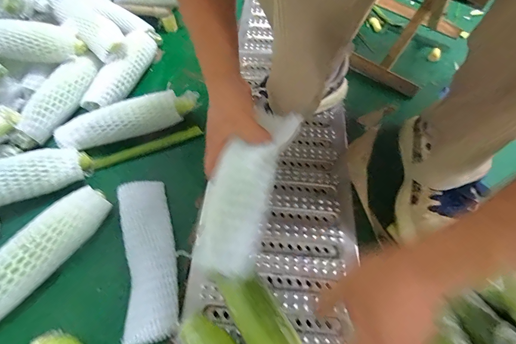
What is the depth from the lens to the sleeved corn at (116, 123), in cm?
51.7
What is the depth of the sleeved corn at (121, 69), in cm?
59.4
